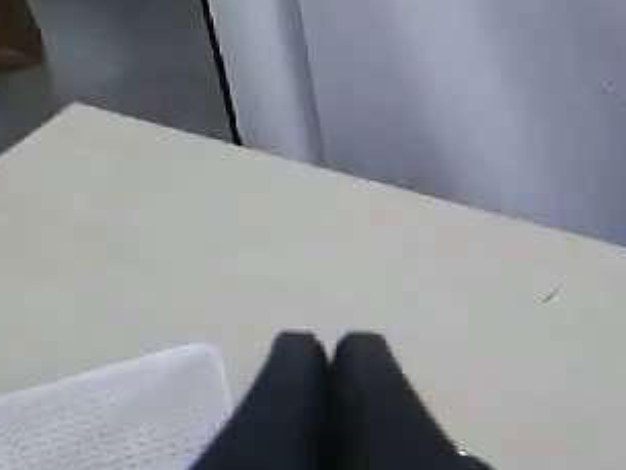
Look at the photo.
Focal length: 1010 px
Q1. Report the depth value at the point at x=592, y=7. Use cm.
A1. 99.2cm.

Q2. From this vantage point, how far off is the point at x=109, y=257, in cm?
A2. 87.1cm.

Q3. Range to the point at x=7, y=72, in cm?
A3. 282.0cm.

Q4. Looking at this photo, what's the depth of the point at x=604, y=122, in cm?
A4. 107.1cm.

